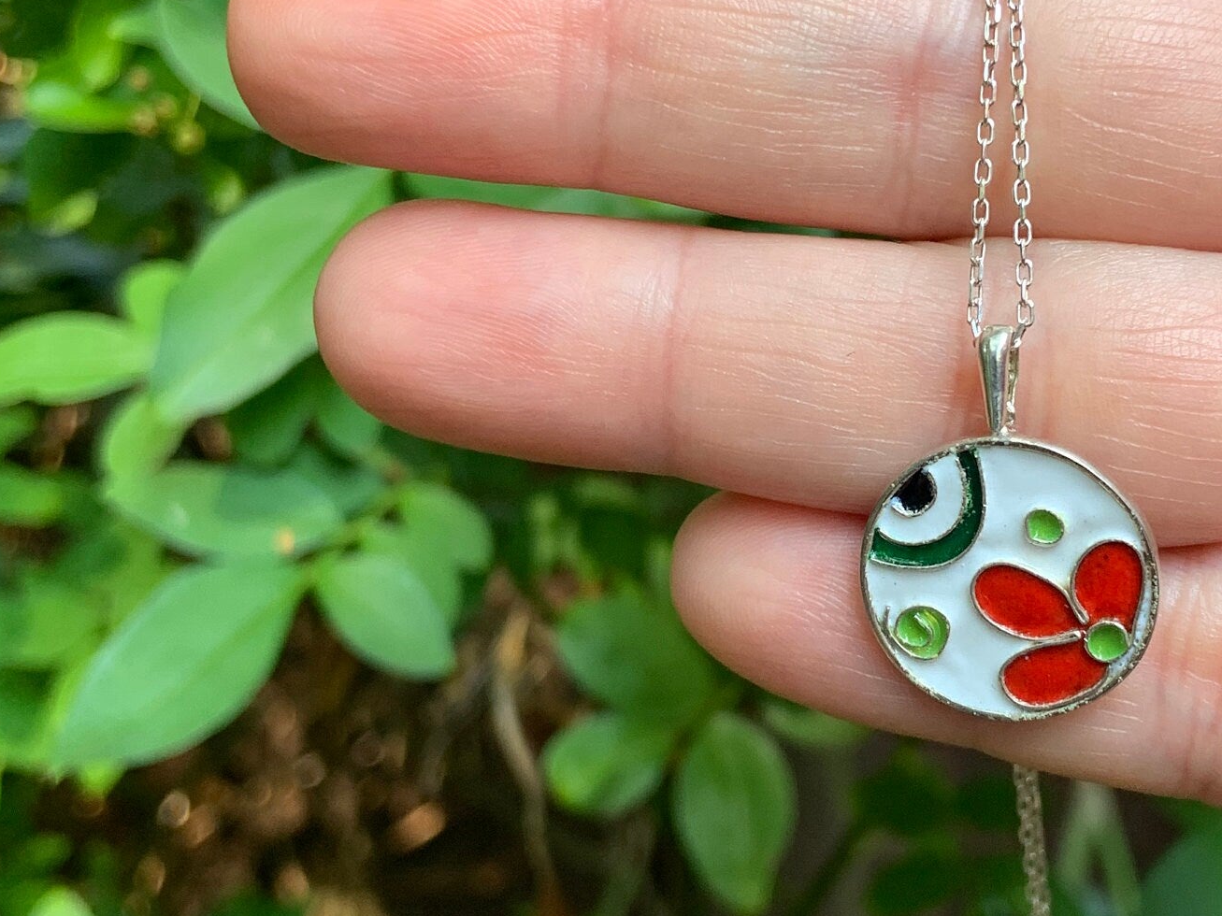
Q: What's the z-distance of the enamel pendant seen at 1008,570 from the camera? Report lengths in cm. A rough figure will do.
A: 13 centimetres
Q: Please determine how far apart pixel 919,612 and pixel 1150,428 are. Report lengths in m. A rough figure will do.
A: 0.02 metres
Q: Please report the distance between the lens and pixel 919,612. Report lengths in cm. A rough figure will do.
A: 13 centimetres
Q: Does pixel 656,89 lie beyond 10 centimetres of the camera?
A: yes
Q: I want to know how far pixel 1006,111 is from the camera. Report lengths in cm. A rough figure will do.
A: 14 centimetres
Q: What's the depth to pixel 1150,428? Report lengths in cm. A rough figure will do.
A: 14 centimetres
